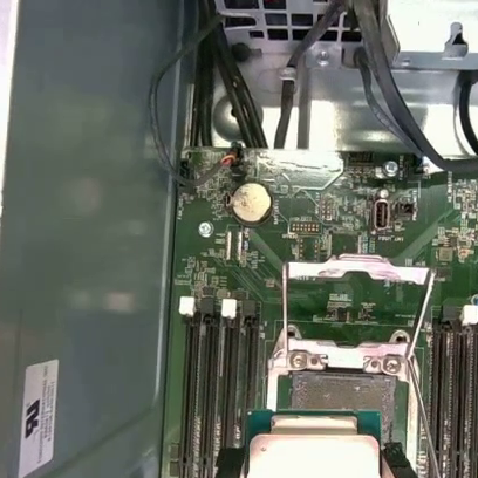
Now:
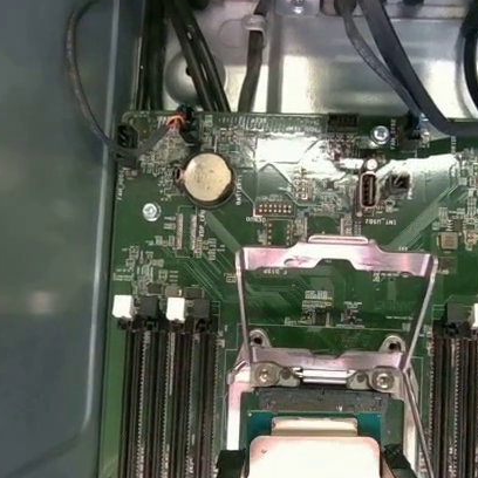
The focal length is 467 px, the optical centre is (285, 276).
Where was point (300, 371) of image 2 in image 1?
[326, 358]
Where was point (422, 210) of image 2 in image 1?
[424, 229]
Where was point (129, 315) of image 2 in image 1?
[192, 313]
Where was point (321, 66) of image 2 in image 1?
[343, 109]
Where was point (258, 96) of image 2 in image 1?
[290, 132]
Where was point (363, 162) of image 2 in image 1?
[377, 191]
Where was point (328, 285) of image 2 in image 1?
[348, 289]
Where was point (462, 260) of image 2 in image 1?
[456, 270]
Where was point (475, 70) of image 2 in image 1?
[468, 115]
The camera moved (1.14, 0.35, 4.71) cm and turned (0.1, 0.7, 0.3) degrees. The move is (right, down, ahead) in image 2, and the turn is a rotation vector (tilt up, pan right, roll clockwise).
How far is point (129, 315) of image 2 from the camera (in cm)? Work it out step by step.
In image 1: (192, 313)
Lens distortion: small
Without the rotation = (192, 313) rotated by (-0.1, -0.7, -0.3) degrees = (186, 314)
Shift in x = 186 − 129 = 57 px
Pixels from centre = 186 − 285 = -99 px
Depth = (focal length × move right − pixels from centre × move ahead) / shift = (467 × 1.14 − (-99) × 4.71) / 57 = (532.38 − (-466.29)) / 57 = 998.67 / 57 = 17.5 cm
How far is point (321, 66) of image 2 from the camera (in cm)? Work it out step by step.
In image 1: (343, 109)
Lens distortion: small
Without the rotation = (343, 109) rotated by (-0.1, -0.7, -0.3) degrees = (336, 110)
Shift in y = 110 − 66 = 44 px
Pixels from centre = 110 − 276 = -166 px
Depth = (focal length × move down − pixels from centre × move ahead) / shift = (467 × 0.35 − (-166) × 4.71) / 44 = (163.45 − (-781.86)) / 44 = 945.31 / 44 = 21.5 cm
